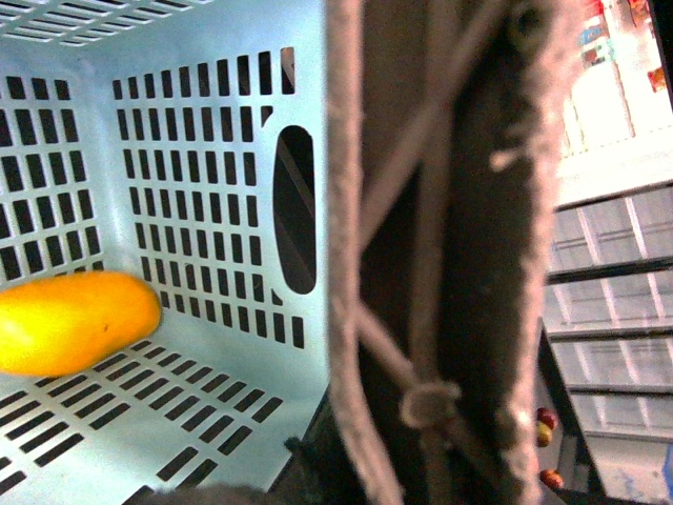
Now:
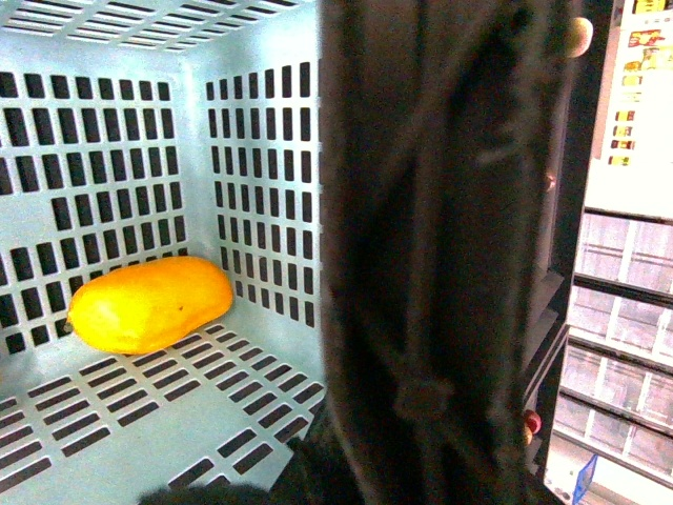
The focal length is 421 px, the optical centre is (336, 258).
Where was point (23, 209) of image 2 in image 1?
out of view
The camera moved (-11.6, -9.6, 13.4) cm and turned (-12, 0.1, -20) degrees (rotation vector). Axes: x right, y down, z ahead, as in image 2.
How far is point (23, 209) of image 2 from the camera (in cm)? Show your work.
Match in image 1: out of view, so can't triangulate
Depth ~ 24.6 cm
